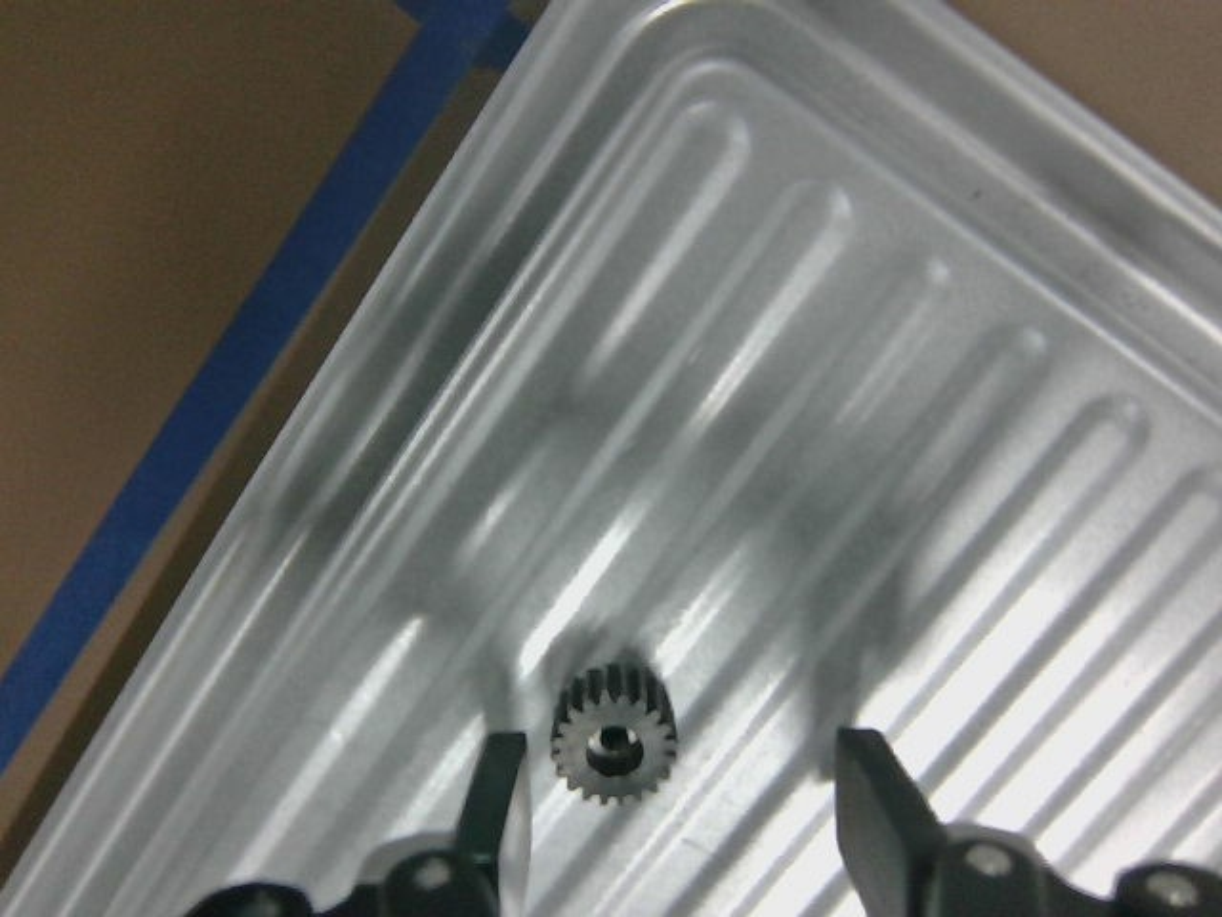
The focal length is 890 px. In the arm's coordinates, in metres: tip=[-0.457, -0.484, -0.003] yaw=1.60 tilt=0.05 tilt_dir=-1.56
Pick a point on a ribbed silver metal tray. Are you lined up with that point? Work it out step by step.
Ribbed silver metal tray: at (778, 363)
Going straight down, the gripper lands at: (680, 778)
Gap right in the image ≈ 0.016 m
Gap up in the image ≈ 0.075 m
Image right, in the arm's axes = (cos(yaw), sin(yaw)) = (cos(1.60), sin(1.60)) = (-0.029, 1.000)
Image up, in the arm's axes = (-sin(yaw), cos(yaw)) = (-1.000, -0.029)
Move = gap right × image right + gap up × image up = 0.016 × (-0.029, 1.000) + 0.075 × (-1.000, -0.029) = (-0.075, 0.014) m
New position = tip + move = (-0.457, -0.484) + (-0.075, 0.014) = (-0.532, -0.470) m
Distance to move = √((-0.075)² + 0.014²) = 0.076 m
Lined up (within 0.02 m)? 0.076 ≥ 0.02, so no
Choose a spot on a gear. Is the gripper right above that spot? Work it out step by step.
Gear: at (613, 730)
Going straight down, the gripper lands at: (680, 778)
Gap right in the image ≈ -0.012 m
Gap up in the image ≈ 0.013 m
Image right, in the arm's axes = (cos(yaw), sin(yaw)) = (cos(1.60), sin(1.60)) = (-0.029, 1.000)
Image up, in the arm's axes = (-sin(yaw), cos(yaw)) = (-1.000, -0.029)
Move = gap right × image right + gap up × image up = -0.012 × (-0.029, 1.000) + 0.013 × (-1.000, -0.029) = (-0.013, -0.012) m
New position = tip + move = (-0.457, -0.484) + (-0.013, -0.012) = (-0.470, -0.496) m
Distance to move = √((-0.013)² + (-0.012)²) = 0.018 m
Lined up (within 0.02 m)? 0.018 < 0.02, so yes
